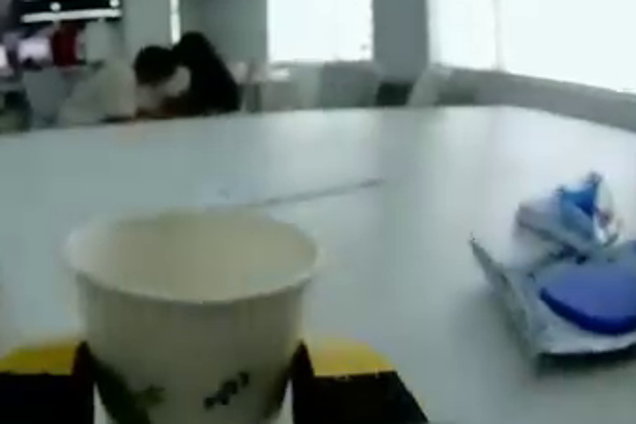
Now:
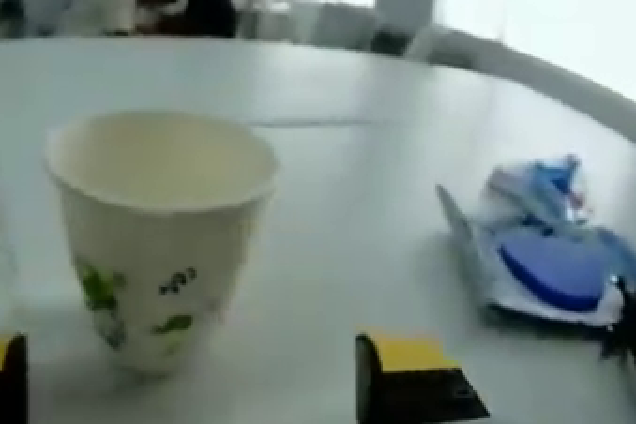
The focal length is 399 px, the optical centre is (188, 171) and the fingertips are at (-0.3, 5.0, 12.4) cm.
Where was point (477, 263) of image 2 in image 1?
[522, 314]
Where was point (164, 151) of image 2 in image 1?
[194, 249]
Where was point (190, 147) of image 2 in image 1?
[220, 242]
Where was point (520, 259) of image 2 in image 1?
[563, 297]
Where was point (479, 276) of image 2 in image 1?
[526, 327]
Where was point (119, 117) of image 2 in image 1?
[139, 219]
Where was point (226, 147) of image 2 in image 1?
[256, 238]
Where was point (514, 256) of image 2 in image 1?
[556, 295]
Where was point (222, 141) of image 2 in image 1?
[252, 233]
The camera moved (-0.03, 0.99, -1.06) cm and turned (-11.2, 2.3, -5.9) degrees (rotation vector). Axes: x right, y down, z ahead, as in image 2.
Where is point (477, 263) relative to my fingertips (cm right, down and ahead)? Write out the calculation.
In image 1: (522, 314)
Lens distortion: too large to triangulate
Depth by eye ≈ 17.0 cm
Right of the camera ≈ 15.6 cm
Down from the camera ≈ 5.0 cm
Offset = (right, down, depth) − fingertips = (15.6, 5.0, 17.0) − (-0.3, 5.0, 12.4) = (15.9, 0.0, 4.6) cm
If I closed now, would that point be between the fingertips? no
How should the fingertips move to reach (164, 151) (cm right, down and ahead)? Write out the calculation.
In image 1: (194, 249)
Lens distortion: too large to triangulate
Depth by eye ≈ 13.8 cm
Right of the camera = (x − centre x) × depth / focal length = (164 − 188) × 13.8 / 399 = -0.8 cm
Down from the camera = (y − centre y) × depth / focal length = (151 − 171) × 13.8 / 399 = -0.7 cm
Offset = (right, down, depth) − fingertips = (-0.8, -0.7, 13.8) − (-0.3, 5.0, 12.4) = (-0.5, -5.7, 1.4) cm
If I closed now, would that point be between the fingertips? no
